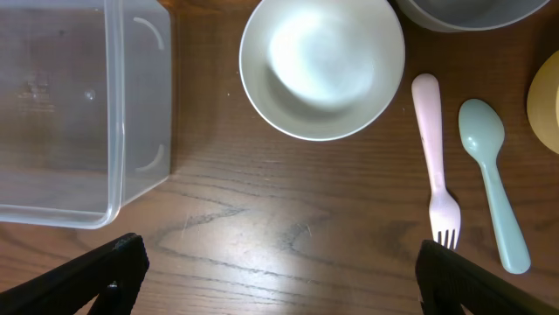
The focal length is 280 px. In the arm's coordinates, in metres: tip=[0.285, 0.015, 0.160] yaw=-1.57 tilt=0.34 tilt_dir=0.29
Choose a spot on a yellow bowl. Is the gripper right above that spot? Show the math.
Yellow bowl: at (544, 88)
Spot straight below the gripper: (296, 174)
Gap right in the image ≈ 0.186 m
Gap up in the image ≈ 0.073 m
Image right, in the arm's axes = (cos(yaw), sin(yaw)) = (cos(-1.57), sin(-1.57)) = (0.001, -1.000)
Image up, in the arm's axes = (-sin(yaw), cos(yaw)) = (1.000, 0.001)
Move = gap right * image right + gap up * image up = 0.186 * (0.001, -1.000) + 0.073 * (1.000, 0.001) = (0.073, -0.186) m
New position = tip + move = (0.285, 0.015) + (0.073, -0.186) = (0.358, -0.171) m
Length of the move = sqrt(0.073^2 + (-0.186)^2) = 0.200 m
Lined up (within 0.02 m)? 0.200 >= 0.02, so no
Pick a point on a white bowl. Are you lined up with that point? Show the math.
White bowl: at (320, 58)
Spot straight below the gripper: (296, 174)
Gap right in the image ≈ 0.021 m
Gap up in the image ≈ 0.104 m
Image right, in the arm's axes = (cos(yaw), sin(yaw)) = (cos(-1.57), sin(-1.57)) = (0.001, -1.000)
Image up, in the arm's axes = (-sin(yaw), cos(yaw)) = (1.000, 0.001)
Move = gap right * image right + gap up * image up = 0.021 * (0.001, -1.000) + 0.104 * (1.000, 0.001) = (0.104, -0.021) m
New position = tip + move = (0.285, 0.015) + (0.104, -0.021) = (0.389, -0.006) m
Length of the move = sqrt(0.104^2 + (-0.021)^2) = 0.106 m
Lined up (within 0.02 m)? 0.106 >= 0.02, so no
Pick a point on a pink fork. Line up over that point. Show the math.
Pink fork: at (425, 92)
Spot straight below the gripper: (296, 174)
Gap right in the image ≈ 0.108 m
Gap up in the image ≈ 0.073 m
Image right, in the arm's axes = (cos(yaw), sin(yaw)) = (cos(-1.57), sin(-1.57)) = (0.001, -1.000)
Image up, in the arm's axes = (-sin(yaw), cos(yaw)) = (1.000, 0.001)
Move = gap right * image right + gap up * image up = 0.108 * (0.001, -1.000) + 0.073 * (1.000, 0.001) = (0.073, -0.108) m
New position = tip + move = (0.285, 0.015) + (0.073, -0.108) = (0.358, -0.093) m
Length of the move = sqrt(0.073^2 + (-0.108)^2) = 0.130 m
Lined up to begin with (within 0.02 m)? 0.130 >= 0.02, so no
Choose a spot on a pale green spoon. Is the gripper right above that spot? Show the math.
Pale green spoon: at (482, 129)
Spot straight below the gripper: (296, 174)
Gap right in the image ≈ 0.155 m
Gap up in the image ≈ 0.042 m
Image right, in the arm's axes = (cos(yaw), sin(yaw)) = (cos(-1.57), sin(-1.57)) = (0.001, -1.000)
Image up, in the arm's axes = (-sin(yaw), cos(yaw)) = (1.000, 0.001)
Move = gap right * image right + gap up * image up = 0.155 * (0.001, -1.000) + 0.042 * (1.000, 0.001) = (0.042, -0.155) m
New position = tip + move = (0.285, 0.015) + (0.042, -0.155) = (0.327, -0.140) m
Length of the move = sqrt(0.042^2 + (-0.155)^2) = 0.161 m
Lined up (within 0.02 m)? 0.161 >= 0.02, so no
